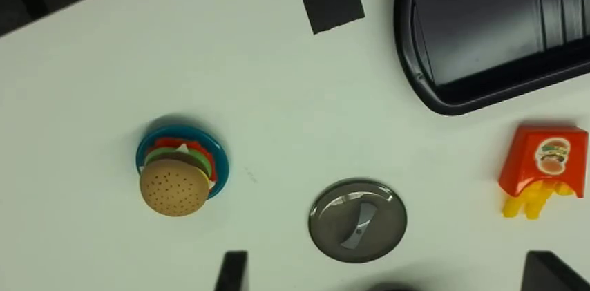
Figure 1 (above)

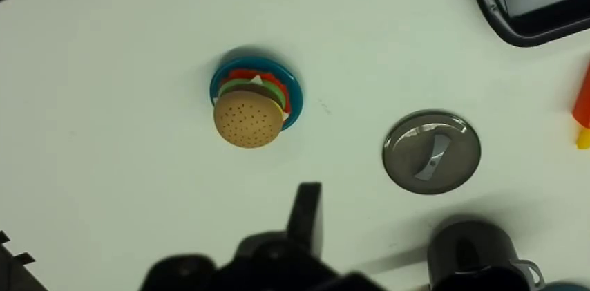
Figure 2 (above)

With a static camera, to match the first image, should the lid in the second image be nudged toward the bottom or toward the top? Toward the bottom
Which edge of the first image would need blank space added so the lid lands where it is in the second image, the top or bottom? Bottom
